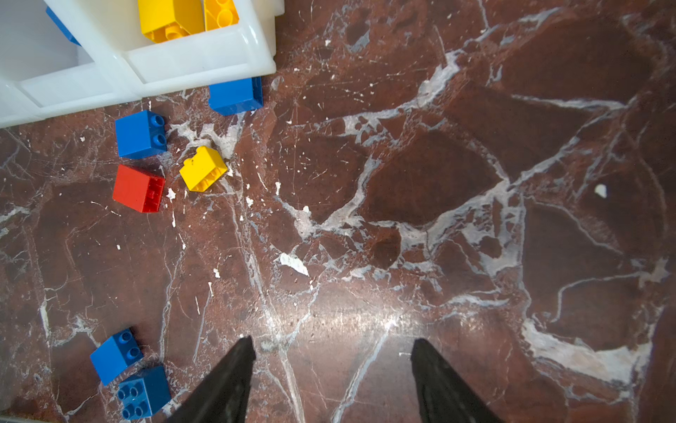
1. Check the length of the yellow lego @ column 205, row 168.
approximately 3.5 cm
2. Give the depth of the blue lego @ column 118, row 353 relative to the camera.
approximately 22.2 cm
